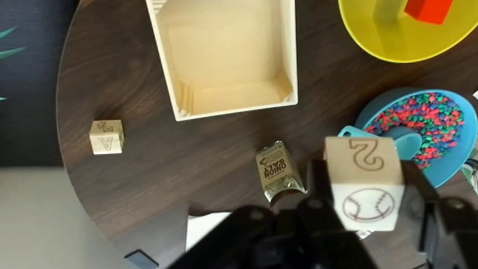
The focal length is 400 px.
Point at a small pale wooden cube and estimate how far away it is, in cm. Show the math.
Position in the image: (106, 136)
Opposite edges: (106, 120), (107, 154)
Size in the image = √((107 - 106)² + (154 - 120)²) = 34 px
True size ≈ 3.9 cm
Depth = focal length · true size / size in the image = 400 · 3.9 / 34 = 45.9 cm
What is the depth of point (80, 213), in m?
1.175
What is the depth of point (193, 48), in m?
0.437
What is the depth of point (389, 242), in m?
0.726
